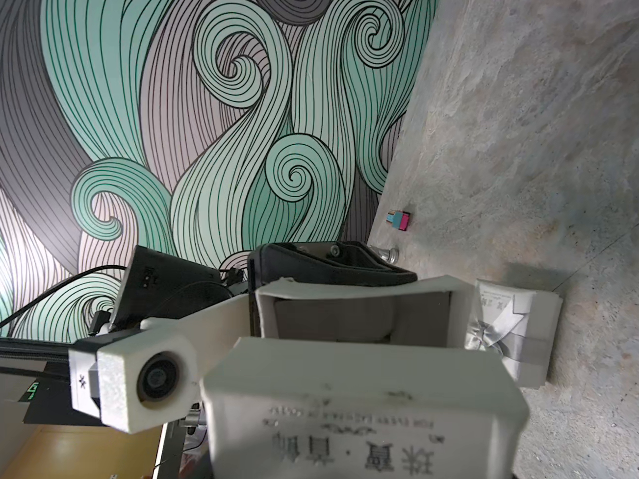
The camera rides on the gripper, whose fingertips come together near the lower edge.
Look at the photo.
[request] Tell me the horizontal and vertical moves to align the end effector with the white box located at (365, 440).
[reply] right: 4 mm, up: 29 mm
